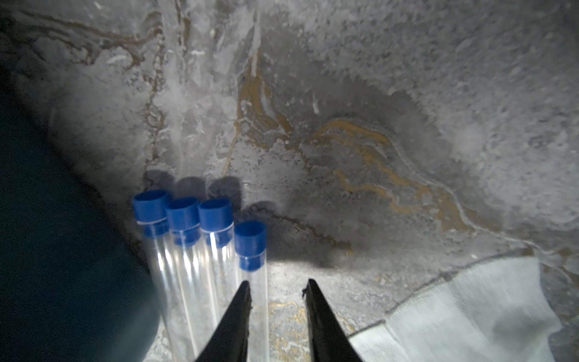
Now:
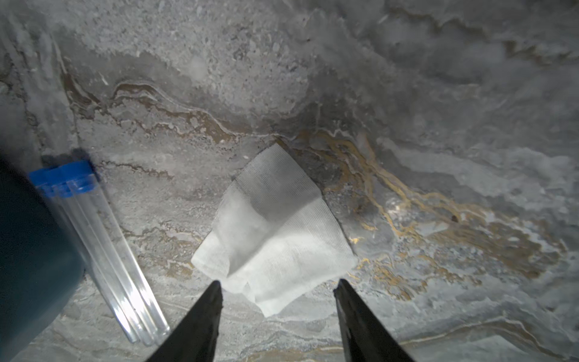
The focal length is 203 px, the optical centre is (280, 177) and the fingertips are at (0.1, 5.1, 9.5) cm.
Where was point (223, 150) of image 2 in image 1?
[448, 241]
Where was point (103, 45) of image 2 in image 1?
[341, 62]
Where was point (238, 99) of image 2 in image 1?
[504, 190]
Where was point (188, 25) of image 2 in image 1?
[488, 83]
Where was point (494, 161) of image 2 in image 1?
out of view
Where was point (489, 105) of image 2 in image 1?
out of view
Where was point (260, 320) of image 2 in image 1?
out of view
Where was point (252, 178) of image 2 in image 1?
[476, 285]
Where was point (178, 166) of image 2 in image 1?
[371, 242]
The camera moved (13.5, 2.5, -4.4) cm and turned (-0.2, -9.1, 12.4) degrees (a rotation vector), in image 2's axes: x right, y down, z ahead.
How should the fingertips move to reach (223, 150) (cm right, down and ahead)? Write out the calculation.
Same point in image 1: (448, 241)
Lens distortion: small
Corrected for the turn = (448, 241) rotated by (0.2, 9.1, -12.4) degrees = (523, 203)
Shift in x = 523 − 223 = 300 px
Pixels from centre = 523 − 280 = 243 px
Depth = (focal length × move right − pixels from centre × move ahead) ÷ shift = (203 × 13.5 − 243 × (-4.4)) ÷ 300 = (2740.5 − (-1069.2)) ÷ 300 = 3809.7 ÷ 300 = 12.7 cm
Right of the camera ≈ -3.6 cm
Down from the camera ≈ -1.5 cm
From the fingertips = (right, down, depth) − fingertips = (-3.6, -1.5, 12.7) − (0.1, 5.1, 9.5) = (-3.7, -6.6, 3.2) cm
Would closing now pinch that exact spot? no
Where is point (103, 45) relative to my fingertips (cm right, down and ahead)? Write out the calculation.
Same point in image 1: (341, 62)
Lens distortion: small
Corrected for the turn = (341, 62) rotated by (0.2, 9.1, -12.4) degrees = (350, 40)
Shift in x = 350 − 103 = 247 px
Pixels from centre = 350 − 280 = 70 px
Depth = (focal length × move right − pixels from centre × move ahead) ÷ shift = (203 × 13.5 − 70 × (-4.4)) ÷ 247 = (2740.5 − (-308)) ÷ 247 = 3048.5 ÷ 247 = 12.3 cm
Right of the camera ≈ -10.8 cm
Down from the camera ≈ -7.5 cm
From the fingertips = (right, down, depth) − fingertips = (-10.8, -7.5, 12.3) − (0.1, 5.1, 9.5) = (-10.9, -12.6, 2.8) cm
Would closing now pinch that exact spot? no
